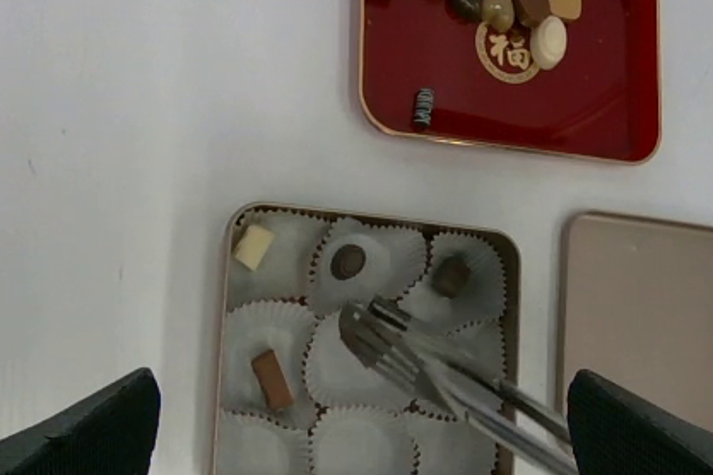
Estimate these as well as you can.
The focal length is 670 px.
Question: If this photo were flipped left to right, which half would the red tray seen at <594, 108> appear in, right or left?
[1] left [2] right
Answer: [1] left

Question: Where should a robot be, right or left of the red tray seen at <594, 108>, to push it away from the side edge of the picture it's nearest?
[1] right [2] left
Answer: [1] right

